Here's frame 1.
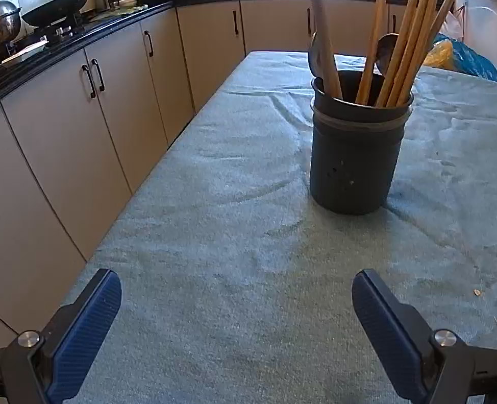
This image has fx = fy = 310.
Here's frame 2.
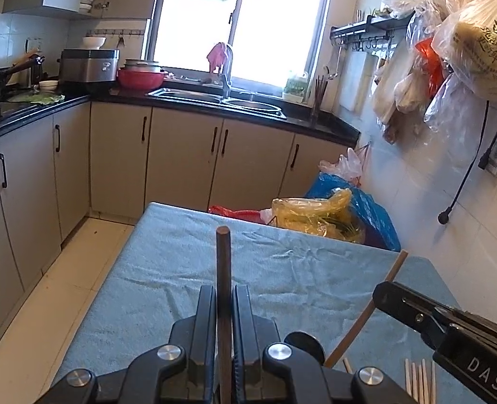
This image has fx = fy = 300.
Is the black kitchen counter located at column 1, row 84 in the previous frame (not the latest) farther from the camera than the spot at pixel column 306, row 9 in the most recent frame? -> No.
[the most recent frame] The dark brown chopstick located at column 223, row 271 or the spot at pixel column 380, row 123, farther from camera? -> spot at pixel column 380, row 123
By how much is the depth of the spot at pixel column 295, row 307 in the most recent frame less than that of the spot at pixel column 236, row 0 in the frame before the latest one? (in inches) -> 35.4
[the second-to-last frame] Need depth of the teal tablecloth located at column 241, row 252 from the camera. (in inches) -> 9.3
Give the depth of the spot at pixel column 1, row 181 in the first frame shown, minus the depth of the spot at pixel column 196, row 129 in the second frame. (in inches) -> -31.1
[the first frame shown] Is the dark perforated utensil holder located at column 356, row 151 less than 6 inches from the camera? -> No.
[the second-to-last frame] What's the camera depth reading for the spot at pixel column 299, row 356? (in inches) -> 6.8
